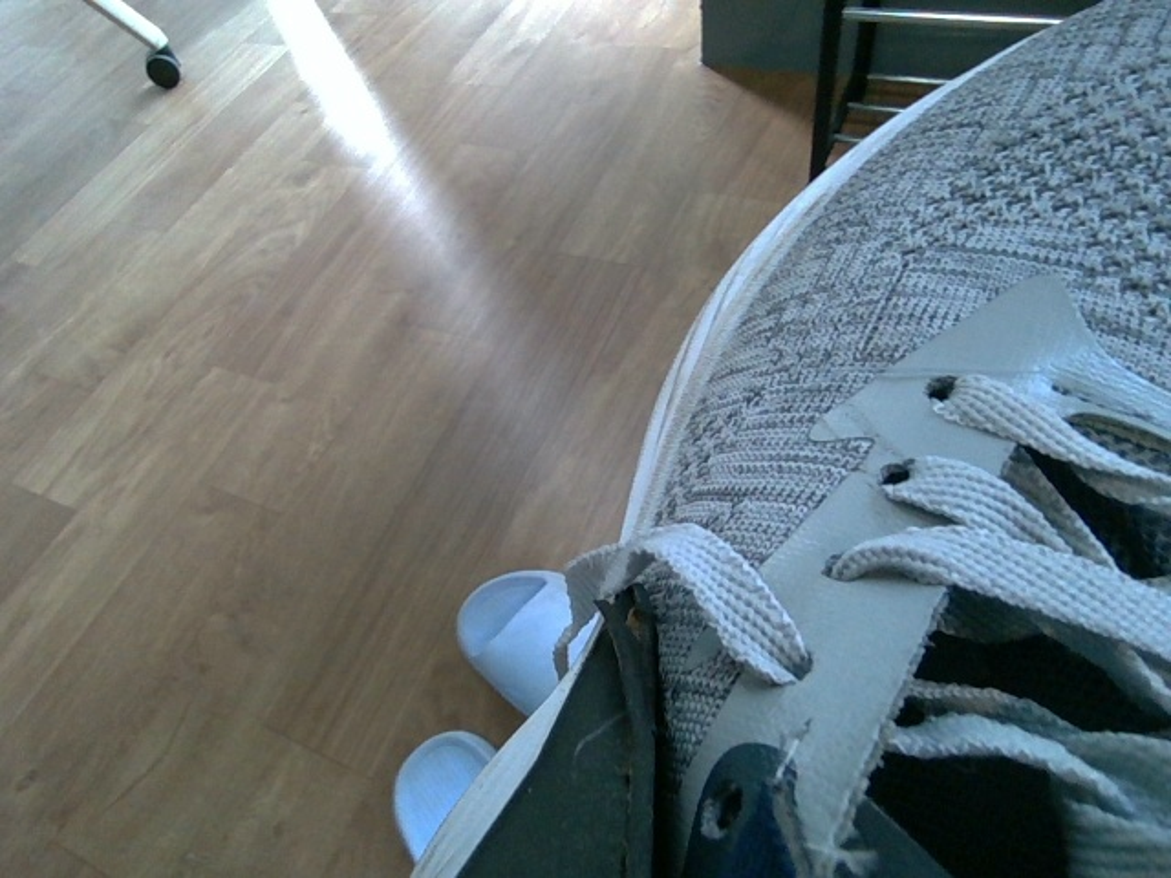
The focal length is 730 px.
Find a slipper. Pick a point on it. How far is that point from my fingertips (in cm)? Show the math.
Where the fingertips would meet: pixel (649, 603), depth ~ 10.2 cm
Slipper: pixel (449, 760), depth ~ 49.3 cm
Ahead = object depth - fingertip depth = 49.3 - 10.2 = 39.1 cm
Right of the fingertips ~ -10.1 cm
Down from the fingertips ~ 18.9 cm
Total distance = sqrt(ahead**2 + right**2 + down**2) = sqrt(39.1**2 + (-10.1)**2 + 18.9**2) = 44.6 cm
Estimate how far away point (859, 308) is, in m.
0.110
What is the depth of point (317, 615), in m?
0.637
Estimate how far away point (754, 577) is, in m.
0.076
